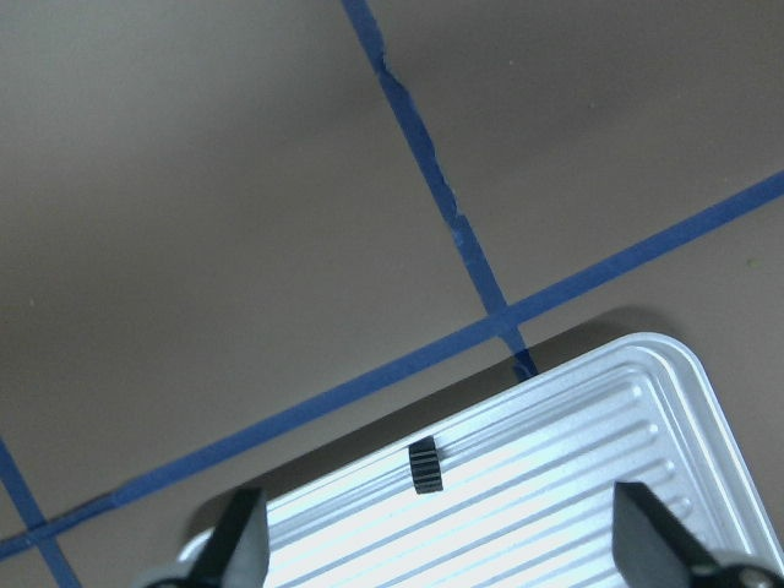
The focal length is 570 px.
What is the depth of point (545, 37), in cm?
25.0
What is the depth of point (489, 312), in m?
0.261
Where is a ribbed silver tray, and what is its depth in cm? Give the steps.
Pixel: (588, 466)
Opposite edges: (298, 489), (740, 451)
Span in pixels = sqrt((740 - 298)^2 + (489 - 451)^2) = 444 px
Actual span ≈ 19.8 cm
Depth = focal length * actual span / span in pixels = 570 * 19.8 / 444 = 25.4 cm
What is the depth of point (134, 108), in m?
0.255
